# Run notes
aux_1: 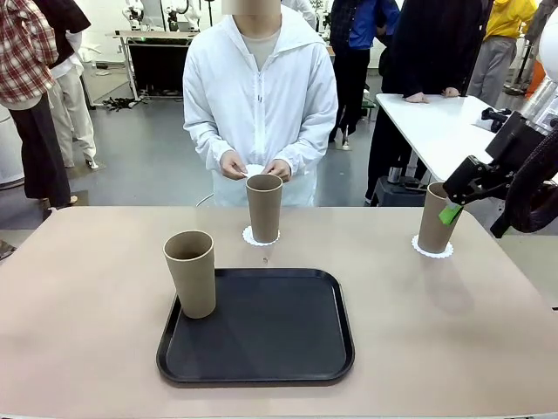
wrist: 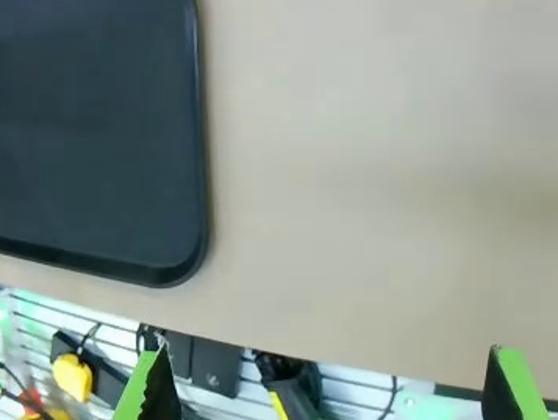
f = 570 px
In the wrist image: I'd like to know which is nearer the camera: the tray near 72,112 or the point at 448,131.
The point at 448,131
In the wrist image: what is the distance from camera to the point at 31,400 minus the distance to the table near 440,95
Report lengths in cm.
45.2 cm
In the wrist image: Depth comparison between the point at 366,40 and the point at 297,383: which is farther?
The point at 297,383
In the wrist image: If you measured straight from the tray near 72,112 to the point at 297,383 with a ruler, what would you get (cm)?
35.6 cm
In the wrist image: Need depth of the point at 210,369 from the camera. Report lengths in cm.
64.9 cm
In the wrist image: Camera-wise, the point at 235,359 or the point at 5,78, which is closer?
The point at 5,78
